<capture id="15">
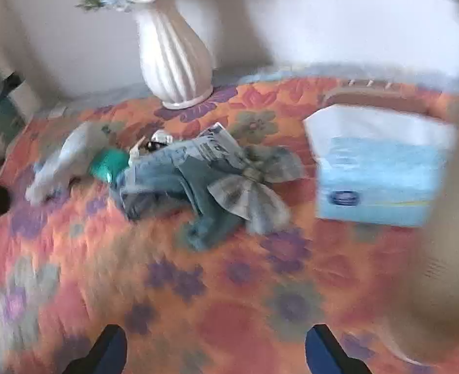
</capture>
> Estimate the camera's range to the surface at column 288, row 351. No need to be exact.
17 centimetres.
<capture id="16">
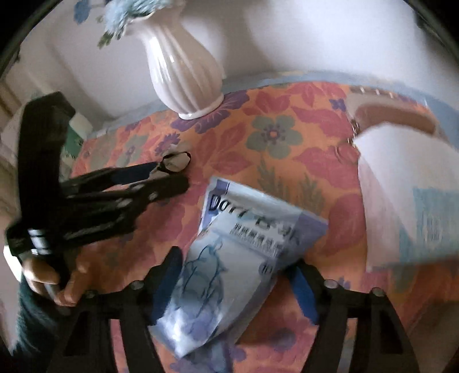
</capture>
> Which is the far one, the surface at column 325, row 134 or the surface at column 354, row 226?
The surface at column 325, row 134, I'd say.
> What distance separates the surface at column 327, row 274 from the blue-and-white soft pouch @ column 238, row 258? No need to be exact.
Roughly 7 centimetres in a straight line.
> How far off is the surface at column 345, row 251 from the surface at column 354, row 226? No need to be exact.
roughly 2 centimetres
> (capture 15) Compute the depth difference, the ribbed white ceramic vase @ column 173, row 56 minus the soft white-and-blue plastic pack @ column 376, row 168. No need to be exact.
Roughly 16 centimetres.
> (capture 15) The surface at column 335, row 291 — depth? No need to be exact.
The camera is 19 centimetres from the surface at column 335, row 291.
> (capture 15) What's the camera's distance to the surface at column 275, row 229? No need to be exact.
Approximately 24 centimetres.
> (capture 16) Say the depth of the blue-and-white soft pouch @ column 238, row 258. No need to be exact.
Close to 9 centimetres.
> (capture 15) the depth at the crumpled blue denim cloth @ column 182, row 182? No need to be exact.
I'd estimate 25 centimetres.
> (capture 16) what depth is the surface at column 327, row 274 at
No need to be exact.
Around 10 centimetres.
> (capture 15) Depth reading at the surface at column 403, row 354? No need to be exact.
I'd estimate 15 centimetres.
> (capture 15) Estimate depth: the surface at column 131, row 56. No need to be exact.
49 centimetres.
